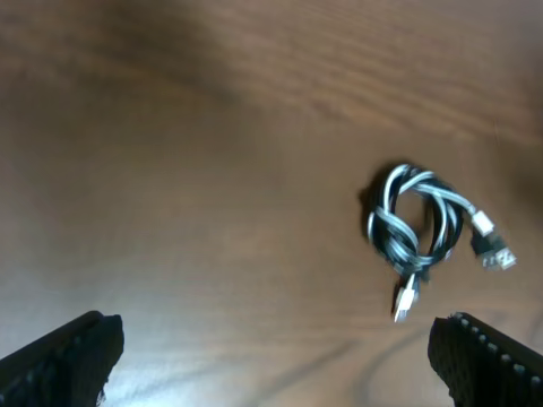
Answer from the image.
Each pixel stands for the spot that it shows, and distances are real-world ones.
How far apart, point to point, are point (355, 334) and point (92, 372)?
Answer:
24.7 centimeters
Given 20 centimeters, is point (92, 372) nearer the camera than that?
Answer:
Yes
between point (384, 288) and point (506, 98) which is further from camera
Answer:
Point (506, 98)
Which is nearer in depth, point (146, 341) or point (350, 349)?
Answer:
Point (146, 341)
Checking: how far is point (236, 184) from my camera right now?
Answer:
26.1 centimeters
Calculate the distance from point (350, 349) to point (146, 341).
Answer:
15.9 centimeters
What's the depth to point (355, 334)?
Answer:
29.7 centimeters
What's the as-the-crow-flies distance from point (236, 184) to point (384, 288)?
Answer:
15.7 centimeters
